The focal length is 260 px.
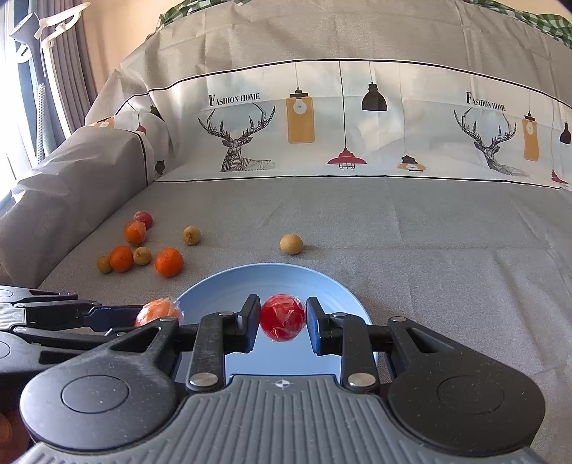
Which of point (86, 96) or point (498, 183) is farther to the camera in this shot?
point (86, 96)

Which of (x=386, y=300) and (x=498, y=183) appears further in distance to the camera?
(x=498, y=183)

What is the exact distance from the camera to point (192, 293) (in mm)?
264

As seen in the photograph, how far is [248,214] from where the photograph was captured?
0.43m

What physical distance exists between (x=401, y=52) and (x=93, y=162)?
67.0cm

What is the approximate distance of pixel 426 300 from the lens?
0.826 feet

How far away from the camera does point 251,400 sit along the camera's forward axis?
50 millimetres

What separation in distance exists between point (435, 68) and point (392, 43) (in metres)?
0.11

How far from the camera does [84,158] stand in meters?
0.38

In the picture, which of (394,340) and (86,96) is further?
(86,96)

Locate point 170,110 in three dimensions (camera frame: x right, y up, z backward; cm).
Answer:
(-28.4, 32.8, -58.7)

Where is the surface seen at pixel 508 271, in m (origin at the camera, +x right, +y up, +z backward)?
(0.292, -0.041, -0.254)

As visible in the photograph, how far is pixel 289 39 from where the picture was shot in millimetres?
483

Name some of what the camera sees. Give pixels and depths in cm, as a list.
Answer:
- padded armrest [72, 186]: 34.4 cm
- small wrapped red fruit [282, 317]: 12.7 cm
- printed backrest [321, 125]: 55.3 cm

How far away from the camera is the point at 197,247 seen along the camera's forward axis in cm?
37.0

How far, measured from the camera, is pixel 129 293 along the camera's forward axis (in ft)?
1.00

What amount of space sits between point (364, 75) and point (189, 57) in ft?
1.39

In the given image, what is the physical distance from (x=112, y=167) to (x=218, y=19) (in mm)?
448
